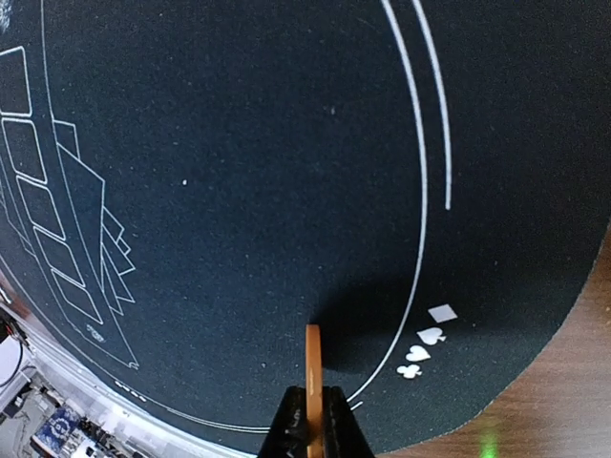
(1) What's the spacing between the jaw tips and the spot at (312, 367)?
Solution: Roughly 1.2 centimetres
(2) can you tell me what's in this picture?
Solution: a close view of a dark rounded mat with white line designs on a wooden surface, with a black and orange gripper at the bottom and some clutter in the lower left corner.
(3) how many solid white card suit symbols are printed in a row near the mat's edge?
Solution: there are four of them.
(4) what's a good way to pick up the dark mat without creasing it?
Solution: lift it gently by the edge
